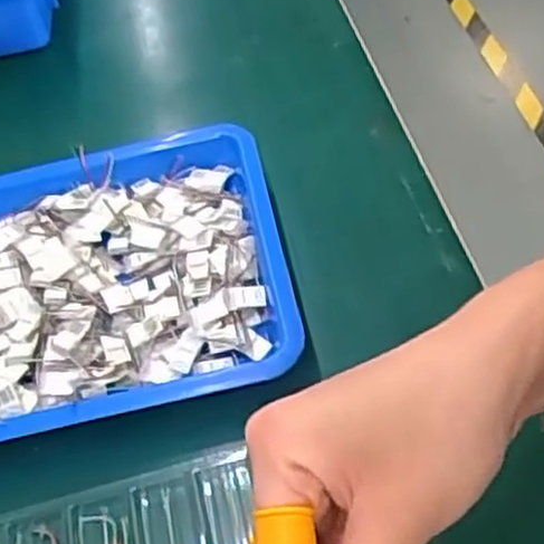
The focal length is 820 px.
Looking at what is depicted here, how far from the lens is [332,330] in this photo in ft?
1.36

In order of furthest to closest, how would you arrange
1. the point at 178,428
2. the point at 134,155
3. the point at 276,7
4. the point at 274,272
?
the point at 276,7, the point at 134,155, the point at 274,272, the point at 178,428

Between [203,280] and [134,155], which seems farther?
[134,155]

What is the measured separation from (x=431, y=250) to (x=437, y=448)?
0.642ft

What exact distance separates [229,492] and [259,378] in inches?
1.98

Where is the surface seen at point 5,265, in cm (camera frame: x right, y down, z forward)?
(-14.3, -0.4, 43.2)

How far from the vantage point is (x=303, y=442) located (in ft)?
0.81

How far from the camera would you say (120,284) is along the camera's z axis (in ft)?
1.43

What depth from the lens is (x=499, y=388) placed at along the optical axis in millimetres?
251

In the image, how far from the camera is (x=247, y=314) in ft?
1.34

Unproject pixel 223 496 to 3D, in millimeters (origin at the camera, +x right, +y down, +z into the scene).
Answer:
(-21, 96, 363)

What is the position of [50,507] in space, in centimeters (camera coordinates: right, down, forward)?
(-9.9, 10.4, 36.9)

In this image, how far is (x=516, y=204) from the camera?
5.785 feet

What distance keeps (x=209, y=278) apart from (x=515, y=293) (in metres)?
0.18

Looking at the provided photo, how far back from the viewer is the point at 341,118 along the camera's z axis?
0.50m

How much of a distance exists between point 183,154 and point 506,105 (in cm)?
145.9

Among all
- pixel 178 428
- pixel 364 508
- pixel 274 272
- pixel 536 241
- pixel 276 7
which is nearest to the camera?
pixel 364 508

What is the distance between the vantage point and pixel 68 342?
40.0 centimetres

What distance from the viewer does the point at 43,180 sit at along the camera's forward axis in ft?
1.55

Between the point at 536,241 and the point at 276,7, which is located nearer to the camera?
the point at 276,7

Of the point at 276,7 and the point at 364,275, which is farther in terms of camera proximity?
the point at 276,7

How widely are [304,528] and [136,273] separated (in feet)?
0.73

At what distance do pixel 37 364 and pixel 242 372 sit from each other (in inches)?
4.14
